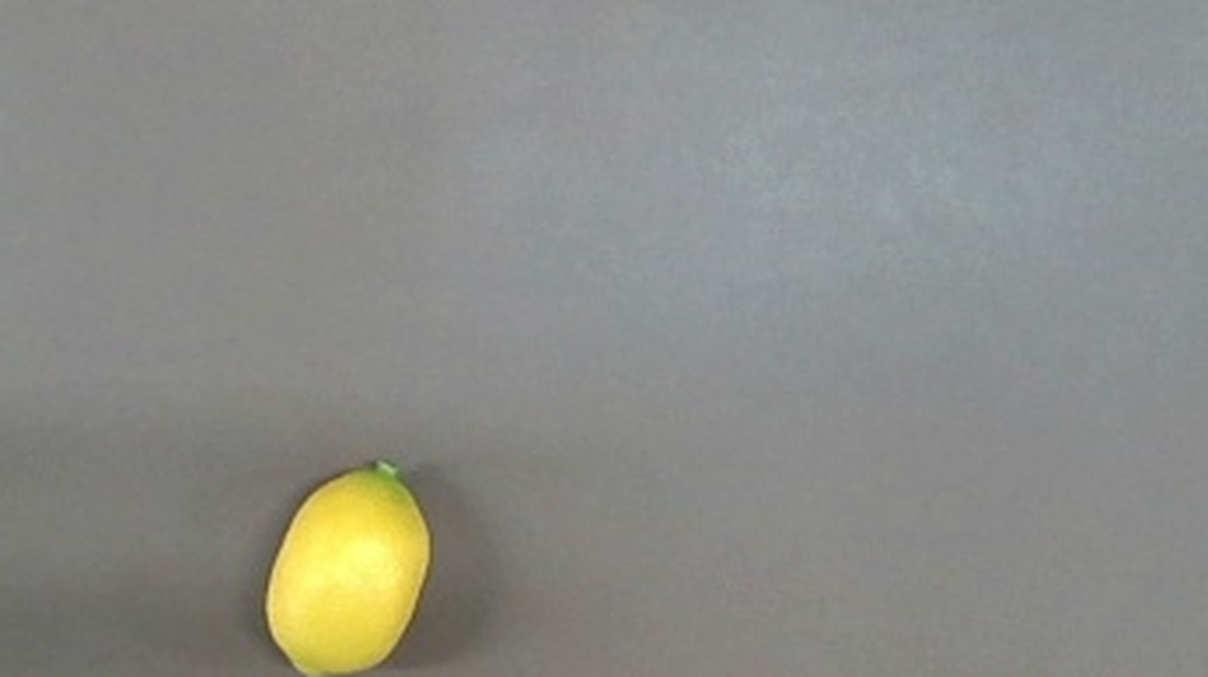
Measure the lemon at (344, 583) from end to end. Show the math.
Actual span ≈ 9.2 cm
Edge pixels: (315, 673), (386, 461)
Span in the image = √((386 − 315)² + (673 − 461)²) = 224 px
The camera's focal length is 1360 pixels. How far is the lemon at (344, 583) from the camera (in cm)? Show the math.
Distance from the camera = focal length × actual span ÷ span in the image = 1360 × 9.2 ÷ 224 = 55.9 cm
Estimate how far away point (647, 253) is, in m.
0.59
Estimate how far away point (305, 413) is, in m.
0.60
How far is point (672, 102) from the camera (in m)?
0.58
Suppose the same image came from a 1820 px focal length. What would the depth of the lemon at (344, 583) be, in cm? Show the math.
Distance from the camera = focal length × actual span ÷ span in the image = 1820 × 9.2 ÷ 224 = 74.8 cm
